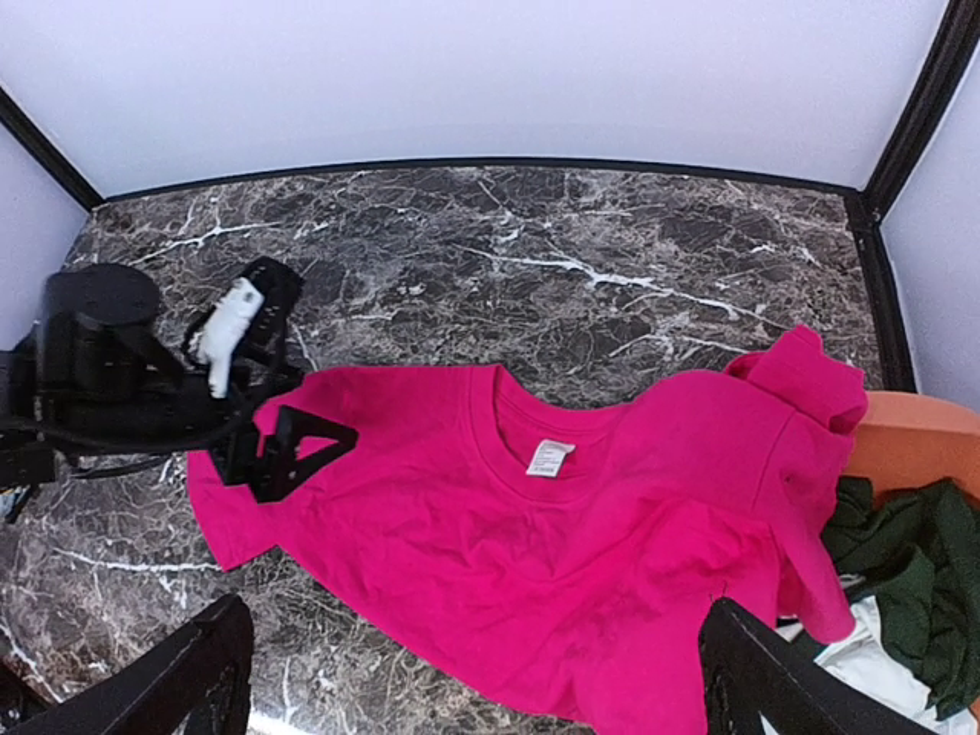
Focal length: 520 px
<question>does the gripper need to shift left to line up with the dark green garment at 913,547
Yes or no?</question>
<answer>no</answer>
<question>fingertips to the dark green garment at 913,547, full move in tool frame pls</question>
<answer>right: 31.6 centimeters, down: 14.7 centimeters, forward: 12.9 centimeters</answer>
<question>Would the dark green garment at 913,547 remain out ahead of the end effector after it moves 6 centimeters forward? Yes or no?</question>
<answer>yes</answer>
